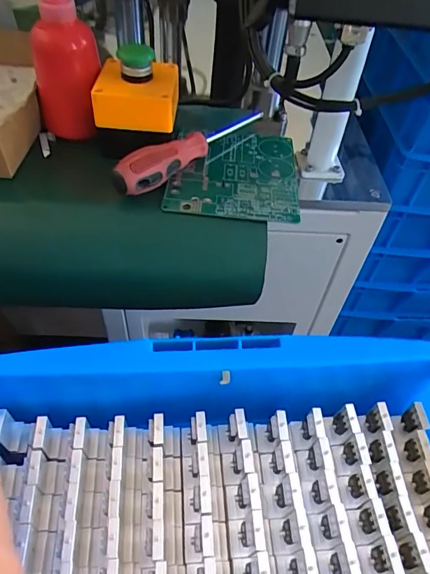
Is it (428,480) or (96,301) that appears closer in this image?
(428,480)

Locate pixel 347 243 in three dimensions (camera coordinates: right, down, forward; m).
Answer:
(0.195, -0.064, 0.625)

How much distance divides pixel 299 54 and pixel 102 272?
0.244m

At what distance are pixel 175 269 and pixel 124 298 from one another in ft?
0.194

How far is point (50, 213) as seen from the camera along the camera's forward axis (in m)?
0.385

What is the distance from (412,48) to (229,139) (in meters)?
0.468

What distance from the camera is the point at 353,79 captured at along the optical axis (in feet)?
1.711

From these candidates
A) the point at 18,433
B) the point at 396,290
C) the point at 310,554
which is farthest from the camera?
the point at 396,290

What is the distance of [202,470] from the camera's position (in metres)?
0.325

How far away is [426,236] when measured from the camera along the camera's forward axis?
33.53 inches

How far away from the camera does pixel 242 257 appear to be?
0.375 metres

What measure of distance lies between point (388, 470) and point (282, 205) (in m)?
0.236

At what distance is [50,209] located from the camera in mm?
387

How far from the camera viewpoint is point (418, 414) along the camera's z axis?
365 millimetres

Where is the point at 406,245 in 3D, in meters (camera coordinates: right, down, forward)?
(0.392, -0.085, 0.869)

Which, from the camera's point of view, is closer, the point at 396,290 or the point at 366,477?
the point at 366,477

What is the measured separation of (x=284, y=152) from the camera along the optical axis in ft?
1.453

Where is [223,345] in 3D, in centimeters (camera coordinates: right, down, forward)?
(0.7, 4.9, 35.6)

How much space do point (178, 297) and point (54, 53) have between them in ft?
0.809

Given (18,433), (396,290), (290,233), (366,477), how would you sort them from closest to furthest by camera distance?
1. (366,477)
2. (18,433)
3. (290,233)
4. (396,290)

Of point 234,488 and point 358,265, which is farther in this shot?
point 358,265

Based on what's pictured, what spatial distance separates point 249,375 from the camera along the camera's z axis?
348 millimetres

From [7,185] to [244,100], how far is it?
0.405m
